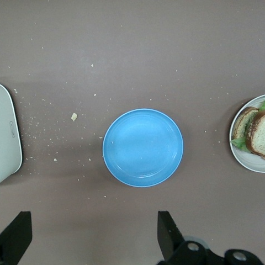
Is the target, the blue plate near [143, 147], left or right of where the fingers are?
right

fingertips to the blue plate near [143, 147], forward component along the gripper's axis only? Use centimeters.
38.2

